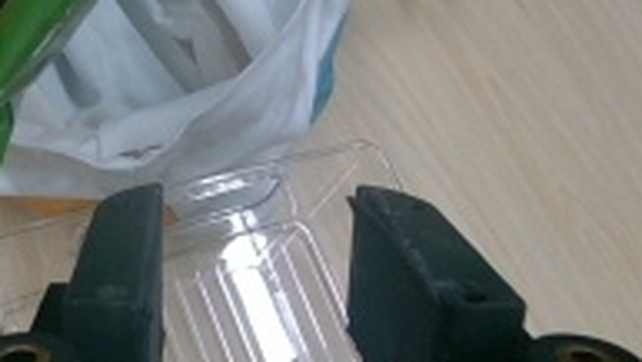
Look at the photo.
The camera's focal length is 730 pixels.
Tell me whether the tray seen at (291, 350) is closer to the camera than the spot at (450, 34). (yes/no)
yes
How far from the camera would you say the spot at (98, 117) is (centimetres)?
30.9 centimetres
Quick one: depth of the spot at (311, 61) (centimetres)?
29.2 centimetres
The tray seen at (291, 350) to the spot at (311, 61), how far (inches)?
5.0 inches
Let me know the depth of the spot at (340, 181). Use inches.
14.5 inches
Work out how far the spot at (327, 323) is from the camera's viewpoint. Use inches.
13.1 inches
